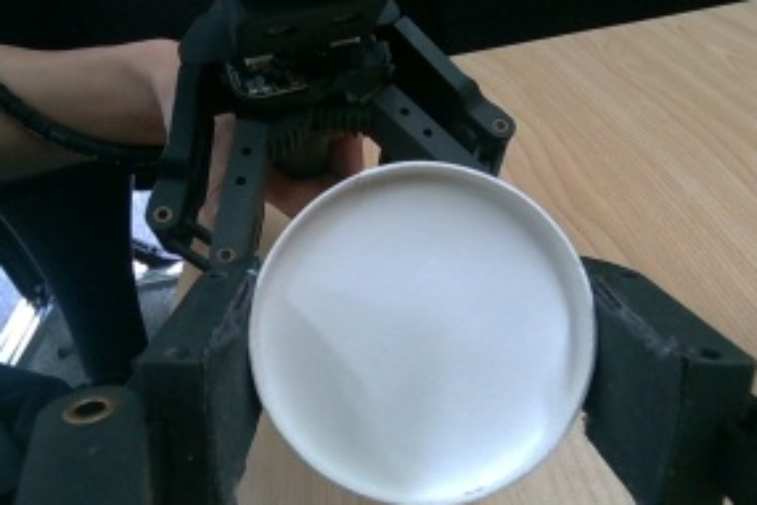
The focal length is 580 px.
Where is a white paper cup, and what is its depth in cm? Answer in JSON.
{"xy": [422, 350], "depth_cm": 8.7}
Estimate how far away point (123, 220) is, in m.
0.46
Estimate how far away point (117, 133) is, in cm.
34.9
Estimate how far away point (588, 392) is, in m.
0.09
